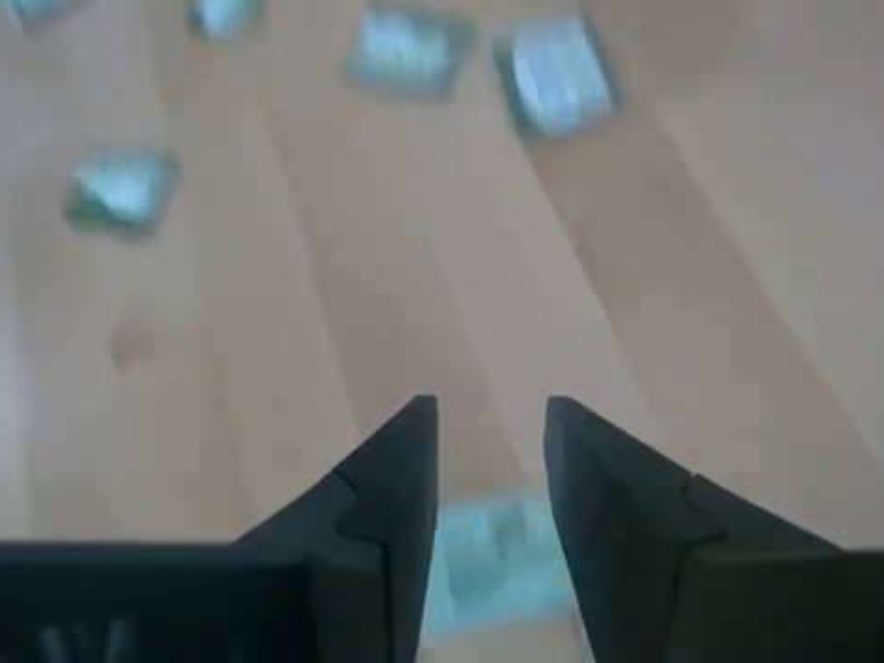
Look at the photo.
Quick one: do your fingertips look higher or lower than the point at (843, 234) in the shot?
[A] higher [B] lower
B
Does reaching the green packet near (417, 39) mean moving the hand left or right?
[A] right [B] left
B
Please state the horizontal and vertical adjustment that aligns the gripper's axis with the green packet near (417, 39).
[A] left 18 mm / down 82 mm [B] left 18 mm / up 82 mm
B
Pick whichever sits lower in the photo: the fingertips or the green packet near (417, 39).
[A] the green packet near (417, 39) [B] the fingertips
B
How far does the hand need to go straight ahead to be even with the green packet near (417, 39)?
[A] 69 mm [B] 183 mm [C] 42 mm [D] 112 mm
B
